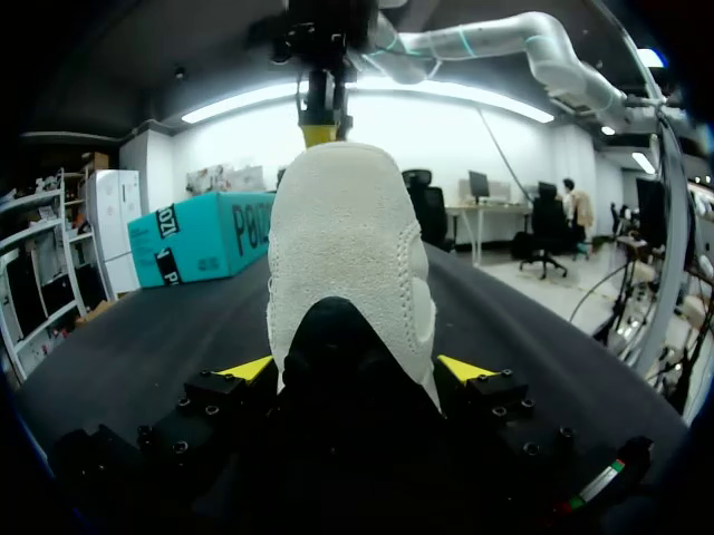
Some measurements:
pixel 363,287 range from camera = 7.9 cm
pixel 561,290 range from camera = 170.9 cm
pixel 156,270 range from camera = 35.9 cm
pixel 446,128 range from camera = 283.4 cm
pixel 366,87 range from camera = 236.6 cm
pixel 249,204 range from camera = 47.3 cm
